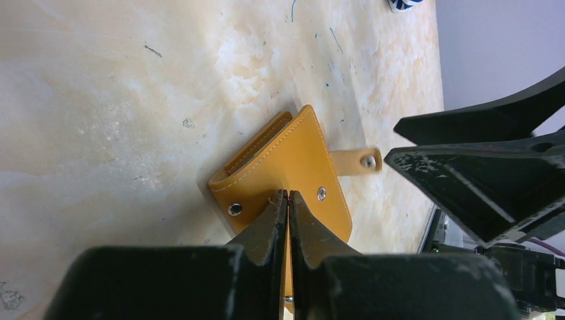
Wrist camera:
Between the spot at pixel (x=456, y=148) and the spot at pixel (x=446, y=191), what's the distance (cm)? About 3.1 cm
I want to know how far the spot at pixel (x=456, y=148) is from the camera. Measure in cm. About 16.8 cm
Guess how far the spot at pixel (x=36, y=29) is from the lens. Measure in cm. About 8.5 cm
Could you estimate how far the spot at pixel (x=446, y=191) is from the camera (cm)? About 18.3 cm
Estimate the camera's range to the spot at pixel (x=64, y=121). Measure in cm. About 9.1 cm
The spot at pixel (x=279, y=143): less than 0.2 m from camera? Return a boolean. True
